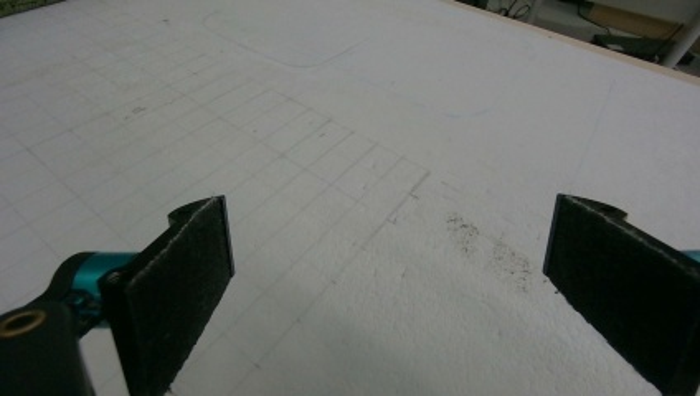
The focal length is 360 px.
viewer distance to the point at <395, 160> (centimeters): 22.5
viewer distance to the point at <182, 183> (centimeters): 20.1
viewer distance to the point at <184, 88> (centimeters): 26.4
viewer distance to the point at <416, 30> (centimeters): 35.4
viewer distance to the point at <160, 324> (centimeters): 6.3
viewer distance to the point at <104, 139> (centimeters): 22.2
